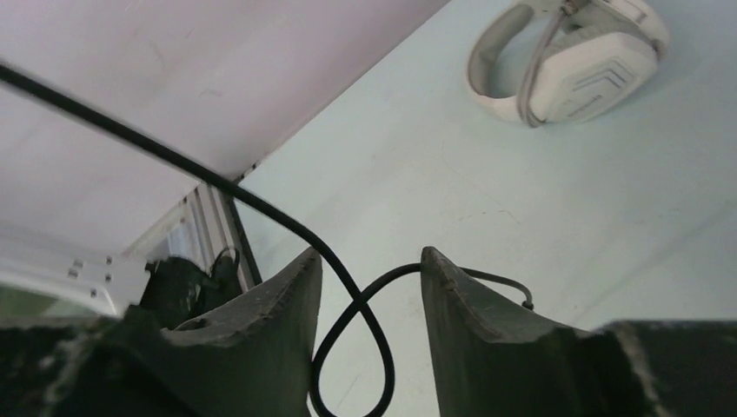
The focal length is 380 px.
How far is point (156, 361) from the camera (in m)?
0.044
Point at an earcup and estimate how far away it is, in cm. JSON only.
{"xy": [589, 32], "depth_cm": 35.1}
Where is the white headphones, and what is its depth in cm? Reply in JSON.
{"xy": [589, 67], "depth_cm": 34.9}
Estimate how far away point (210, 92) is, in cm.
63.2
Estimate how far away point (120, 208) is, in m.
0.692
